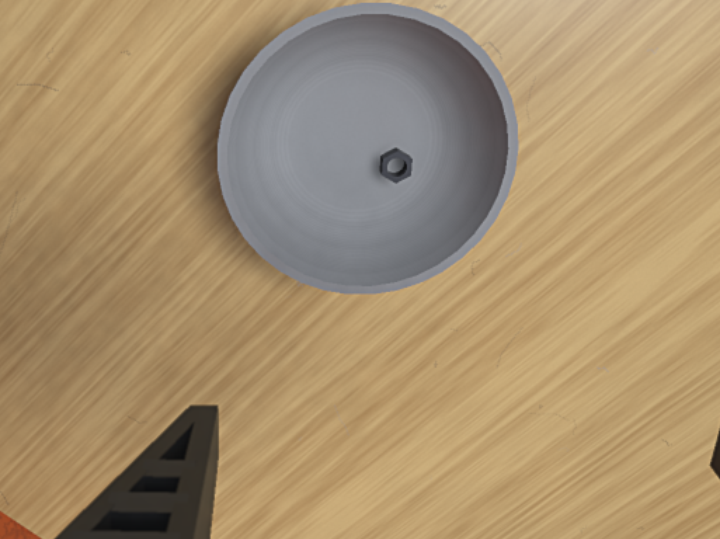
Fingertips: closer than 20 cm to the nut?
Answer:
yes
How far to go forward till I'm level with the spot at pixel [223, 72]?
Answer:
Moving straight along its axis, the tool tip reaches the level of the spot at pixel [223, 72] after 12.6 cm.
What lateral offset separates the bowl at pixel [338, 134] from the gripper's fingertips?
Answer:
Laterally, the bowl lies away from the gripper tips by 1.1 cm to the left.
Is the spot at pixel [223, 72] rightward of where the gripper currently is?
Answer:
no
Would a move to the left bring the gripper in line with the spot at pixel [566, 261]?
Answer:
no
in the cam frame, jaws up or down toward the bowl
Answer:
To line up on the bowl, the camera view shows the gripper should go up.
